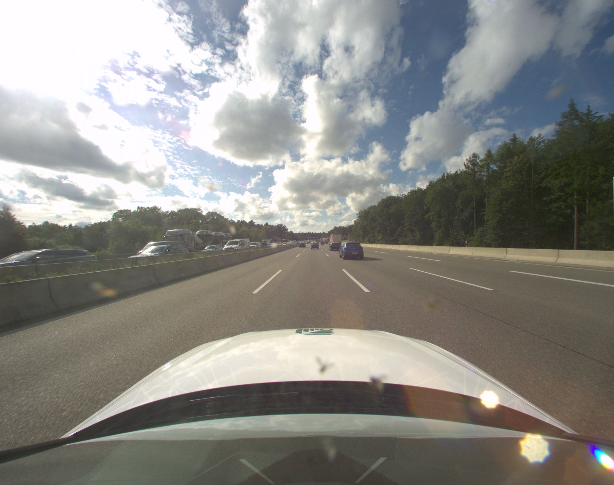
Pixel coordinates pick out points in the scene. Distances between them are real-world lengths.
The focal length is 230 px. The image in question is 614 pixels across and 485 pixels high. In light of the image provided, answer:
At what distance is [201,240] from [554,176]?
62886 mm

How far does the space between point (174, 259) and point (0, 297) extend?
6.49 m

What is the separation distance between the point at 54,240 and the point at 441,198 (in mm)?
89697

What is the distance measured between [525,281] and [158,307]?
11562 millimetres

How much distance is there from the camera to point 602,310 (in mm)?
4728

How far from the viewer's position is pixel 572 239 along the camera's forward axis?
137ft

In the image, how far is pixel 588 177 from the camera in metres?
37.5

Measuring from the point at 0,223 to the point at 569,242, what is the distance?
83.3m

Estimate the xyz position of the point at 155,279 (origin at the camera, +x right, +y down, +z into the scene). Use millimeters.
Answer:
(-6031, 1465, 8871)

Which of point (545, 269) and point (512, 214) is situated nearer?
point (545, 269)

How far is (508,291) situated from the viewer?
21.7 ft

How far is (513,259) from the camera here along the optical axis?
52.4ft

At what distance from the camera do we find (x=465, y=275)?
9784 mm

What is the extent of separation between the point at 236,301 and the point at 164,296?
262cm

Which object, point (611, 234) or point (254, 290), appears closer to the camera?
point (254, 290)

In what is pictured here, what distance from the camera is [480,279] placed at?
881 centimetres

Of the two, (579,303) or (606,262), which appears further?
(606,262)

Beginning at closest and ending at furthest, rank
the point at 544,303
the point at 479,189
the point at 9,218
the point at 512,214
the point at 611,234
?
the point at 544,303, the point at 9,218, the point at 611,234, the point at 512,214, the point at 479,189

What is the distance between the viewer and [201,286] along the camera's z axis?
27.6 feet

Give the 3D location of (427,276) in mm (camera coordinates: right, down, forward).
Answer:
(4907, 1468, 9735)

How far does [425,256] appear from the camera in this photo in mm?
21024

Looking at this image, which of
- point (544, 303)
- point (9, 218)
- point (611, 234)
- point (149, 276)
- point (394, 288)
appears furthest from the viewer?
point (611, 234)

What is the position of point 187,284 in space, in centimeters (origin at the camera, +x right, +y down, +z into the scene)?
(-478, 165, 888)
